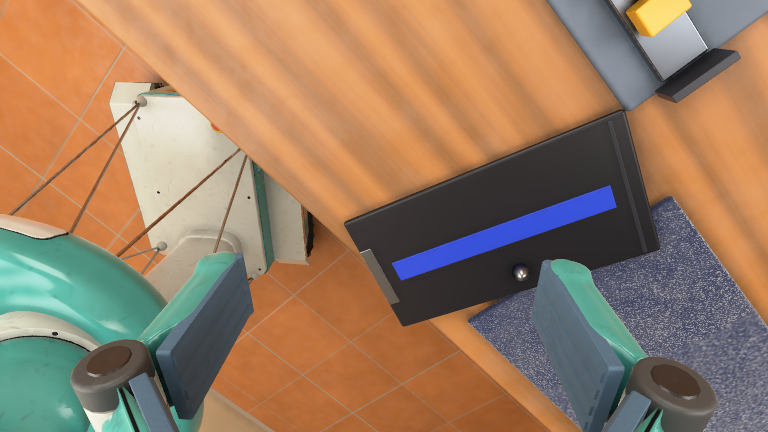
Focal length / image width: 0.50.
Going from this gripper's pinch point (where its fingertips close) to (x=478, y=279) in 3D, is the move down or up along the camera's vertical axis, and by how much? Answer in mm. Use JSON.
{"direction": "down", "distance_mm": 50}

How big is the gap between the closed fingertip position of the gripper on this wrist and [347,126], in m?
0.295

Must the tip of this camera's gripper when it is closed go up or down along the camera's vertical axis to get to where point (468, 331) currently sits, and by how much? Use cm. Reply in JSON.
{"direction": "down", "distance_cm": 12.5}

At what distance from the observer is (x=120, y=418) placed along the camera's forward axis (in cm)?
8.3

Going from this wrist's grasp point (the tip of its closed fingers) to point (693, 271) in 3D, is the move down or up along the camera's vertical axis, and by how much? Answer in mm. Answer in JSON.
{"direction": "down", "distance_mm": 37}

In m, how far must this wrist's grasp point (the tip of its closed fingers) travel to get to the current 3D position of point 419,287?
0.344

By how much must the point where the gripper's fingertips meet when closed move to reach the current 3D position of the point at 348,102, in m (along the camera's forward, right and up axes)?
(0.258, -0.037, 0.136)

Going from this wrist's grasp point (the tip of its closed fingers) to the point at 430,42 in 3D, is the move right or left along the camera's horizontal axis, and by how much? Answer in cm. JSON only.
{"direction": "right", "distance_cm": 4.0}

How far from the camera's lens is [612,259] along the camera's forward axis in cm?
42.4

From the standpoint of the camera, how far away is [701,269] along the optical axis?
429 millimetres

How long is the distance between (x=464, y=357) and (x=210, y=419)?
113.2 centimetres

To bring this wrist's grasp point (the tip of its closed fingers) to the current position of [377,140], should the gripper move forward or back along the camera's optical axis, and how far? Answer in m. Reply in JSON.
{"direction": "forward", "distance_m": 0.273}

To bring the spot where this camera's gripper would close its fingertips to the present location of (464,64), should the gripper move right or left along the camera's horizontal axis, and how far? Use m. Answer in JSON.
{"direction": "right", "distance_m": 0.072}

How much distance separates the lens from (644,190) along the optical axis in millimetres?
389

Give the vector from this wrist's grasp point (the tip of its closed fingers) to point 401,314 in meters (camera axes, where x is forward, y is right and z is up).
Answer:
(0.356, 0.019, -0.098)

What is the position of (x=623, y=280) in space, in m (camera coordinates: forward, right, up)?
(0.444, 0.268, -0.072)

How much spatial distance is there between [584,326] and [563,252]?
35.8cm

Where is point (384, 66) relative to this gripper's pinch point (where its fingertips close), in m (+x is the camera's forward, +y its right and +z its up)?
(0.240, -0.002, 0.164)

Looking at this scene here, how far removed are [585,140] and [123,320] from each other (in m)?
0.556

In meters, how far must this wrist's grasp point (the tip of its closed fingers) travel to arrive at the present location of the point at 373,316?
1.413
